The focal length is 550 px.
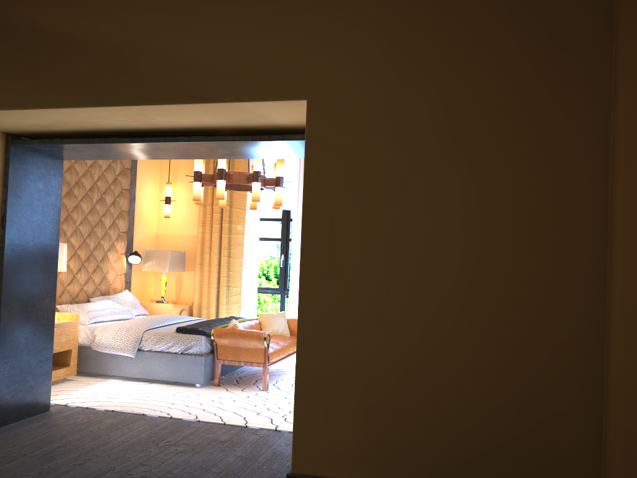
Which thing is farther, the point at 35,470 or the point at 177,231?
the point at 177,231

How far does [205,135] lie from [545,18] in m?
2.31

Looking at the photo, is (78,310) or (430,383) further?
(78,310)

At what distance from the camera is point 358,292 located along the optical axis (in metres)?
2.89

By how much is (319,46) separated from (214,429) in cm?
294

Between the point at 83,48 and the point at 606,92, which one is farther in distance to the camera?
the point at 83,48

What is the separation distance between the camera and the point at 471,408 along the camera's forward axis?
2.73 m

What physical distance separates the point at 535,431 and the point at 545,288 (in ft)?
2.26

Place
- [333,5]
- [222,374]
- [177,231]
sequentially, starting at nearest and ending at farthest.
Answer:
[333,5] → [222,374] → [177,231]

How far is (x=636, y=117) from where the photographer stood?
7.45ft

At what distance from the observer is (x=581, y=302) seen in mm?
2628

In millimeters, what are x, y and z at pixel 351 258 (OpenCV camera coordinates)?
(175, 42, 2902)

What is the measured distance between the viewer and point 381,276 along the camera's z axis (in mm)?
2862

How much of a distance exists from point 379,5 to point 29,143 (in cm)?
276

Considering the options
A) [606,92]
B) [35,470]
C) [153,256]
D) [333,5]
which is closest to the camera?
[606,92]

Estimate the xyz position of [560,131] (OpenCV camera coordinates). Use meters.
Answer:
(1.17, -0.58, 2.68)

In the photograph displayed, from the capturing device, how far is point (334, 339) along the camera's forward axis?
2.91 meters

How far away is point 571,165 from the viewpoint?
2.66 meters

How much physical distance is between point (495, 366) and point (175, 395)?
11.5 ft

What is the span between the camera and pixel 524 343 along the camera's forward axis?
2681 mm

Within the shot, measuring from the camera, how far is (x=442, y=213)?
2.80m

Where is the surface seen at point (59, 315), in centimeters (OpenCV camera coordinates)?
(-272, 68, 580)

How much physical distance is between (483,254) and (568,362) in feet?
2.11
